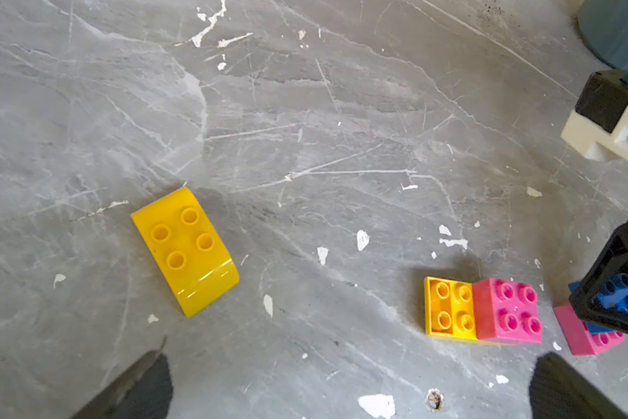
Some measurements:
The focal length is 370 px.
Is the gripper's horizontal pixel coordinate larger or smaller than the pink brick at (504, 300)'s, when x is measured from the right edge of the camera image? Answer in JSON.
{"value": "larger"}
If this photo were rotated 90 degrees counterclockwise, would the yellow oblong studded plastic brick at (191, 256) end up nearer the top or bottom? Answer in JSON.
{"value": "bottom"}
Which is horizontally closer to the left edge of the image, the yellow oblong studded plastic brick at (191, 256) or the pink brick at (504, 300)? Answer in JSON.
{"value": "the yellow oblong studded plastic brick"}
